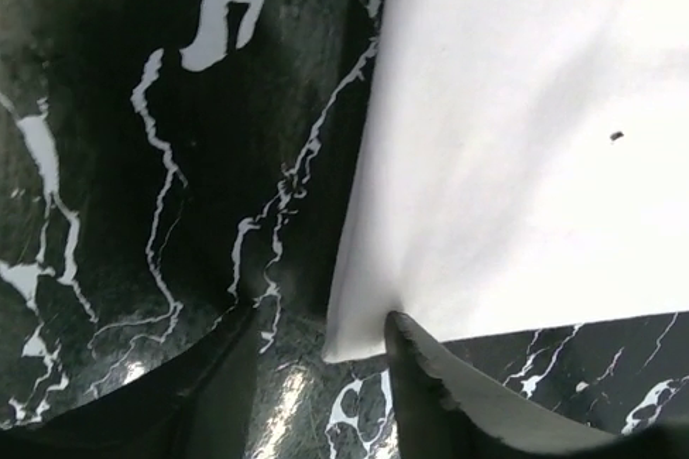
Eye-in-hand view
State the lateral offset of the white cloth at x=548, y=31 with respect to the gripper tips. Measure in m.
0.050 to the right
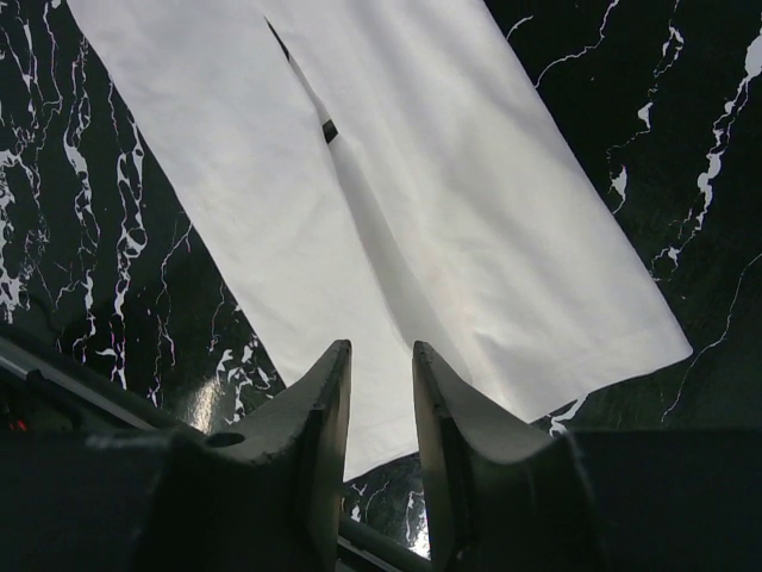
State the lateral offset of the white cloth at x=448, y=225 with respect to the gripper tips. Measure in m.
0.038 to the right
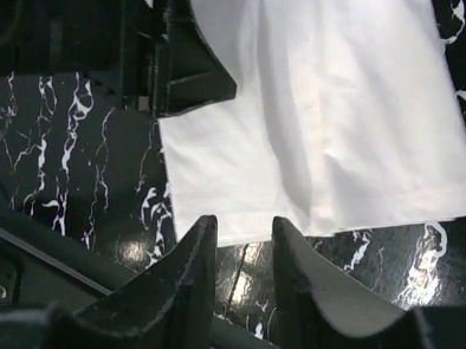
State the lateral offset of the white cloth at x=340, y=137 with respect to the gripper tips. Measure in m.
0.069 to the right
